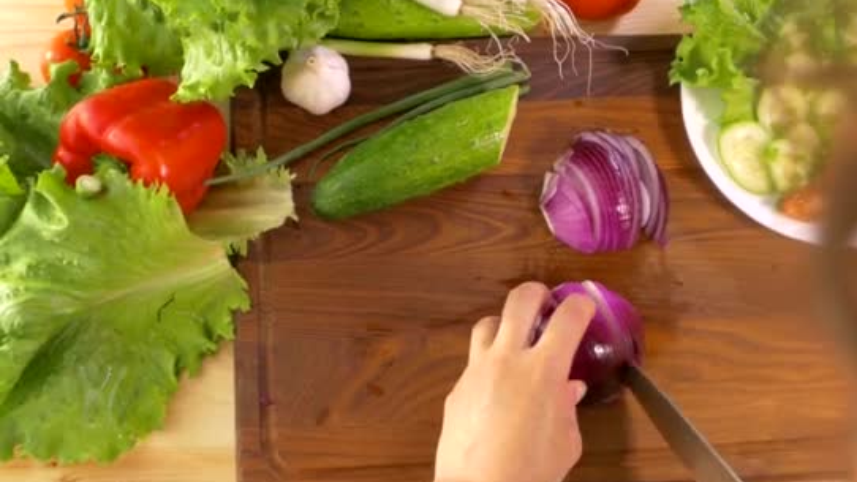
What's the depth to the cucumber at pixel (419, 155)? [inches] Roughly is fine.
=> The cucumber at pixel (419, 155) appears at a camera distance of 36 inches.
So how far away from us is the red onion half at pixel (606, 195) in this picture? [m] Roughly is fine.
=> Relative to the camera, the red onion half at pixel (606, 195) sits at a depth of 0.93 metres.
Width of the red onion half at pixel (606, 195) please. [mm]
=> The red onion half at pixel (606, 195) measures 82 millimetres across.
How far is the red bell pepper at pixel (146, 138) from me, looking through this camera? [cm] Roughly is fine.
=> The camera is separated from the red bell pepper at pixel (146, 138) by 87 centimetres.
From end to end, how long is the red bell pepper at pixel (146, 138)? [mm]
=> Taking its longest dimension, the red bell pepper at pixel (146, 138) measures about 99 millimetres.
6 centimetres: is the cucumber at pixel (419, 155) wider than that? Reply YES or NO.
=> NO.
